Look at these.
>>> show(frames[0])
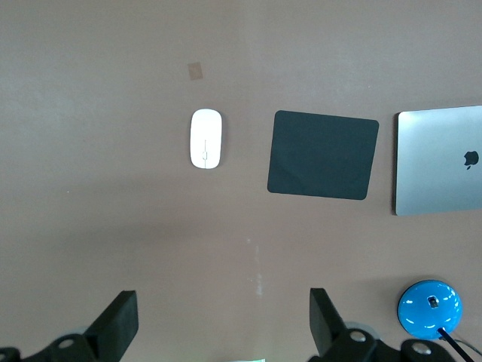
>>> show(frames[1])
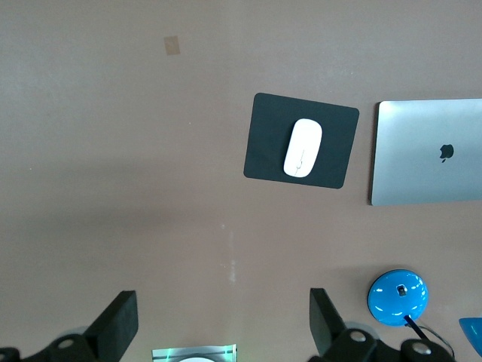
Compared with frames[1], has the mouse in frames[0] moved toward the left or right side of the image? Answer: Left
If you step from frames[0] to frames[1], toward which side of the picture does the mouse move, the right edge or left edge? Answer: Right edge
